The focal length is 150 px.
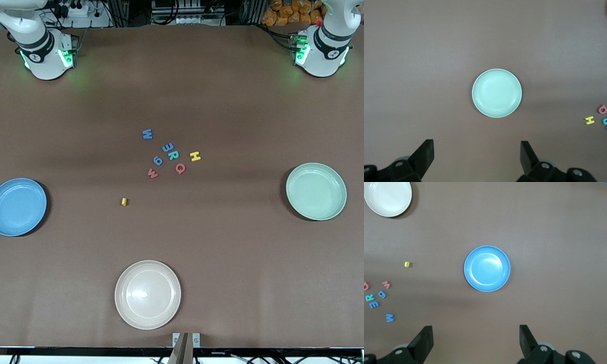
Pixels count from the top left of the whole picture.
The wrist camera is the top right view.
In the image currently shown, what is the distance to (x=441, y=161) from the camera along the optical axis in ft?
2.18

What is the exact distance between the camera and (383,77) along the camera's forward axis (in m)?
0.61

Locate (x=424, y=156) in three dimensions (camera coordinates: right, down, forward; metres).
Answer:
(-0.055, 0.056, 0.129)

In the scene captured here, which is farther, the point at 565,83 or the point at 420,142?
the point at 420,142

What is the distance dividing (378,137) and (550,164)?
775 mm

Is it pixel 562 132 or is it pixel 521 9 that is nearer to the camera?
pixel 521 9

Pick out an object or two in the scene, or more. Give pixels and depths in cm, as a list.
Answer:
- mint green plate [496,93]: 61.2 cm

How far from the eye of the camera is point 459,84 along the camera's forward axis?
613 millimetres

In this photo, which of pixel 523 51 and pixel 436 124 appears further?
pixel 436 124

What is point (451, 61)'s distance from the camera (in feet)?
1.97

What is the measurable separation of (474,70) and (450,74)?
9.7cm

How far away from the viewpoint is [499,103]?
2.026 ft

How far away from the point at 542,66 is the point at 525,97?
0.14 meters

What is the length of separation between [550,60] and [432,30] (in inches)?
19.22

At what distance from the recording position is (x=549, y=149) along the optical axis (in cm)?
65.0

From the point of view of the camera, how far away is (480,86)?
0.61 m

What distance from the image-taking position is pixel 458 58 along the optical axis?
0.60 metres

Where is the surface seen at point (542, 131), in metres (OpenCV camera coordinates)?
(0.244, 0.169, 0.639)
